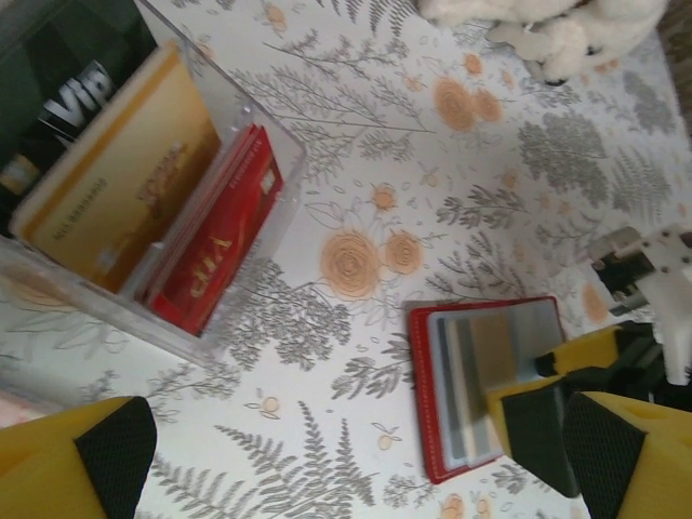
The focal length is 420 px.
**What's the left-right and up-down distance between where the gripper is pointing and the box at column 276, row 163?**
left 3.6cm, up 2.7cm

**What distance along the pointing axis separates the jaws from the box at column 276, row 163?**
12.6cm

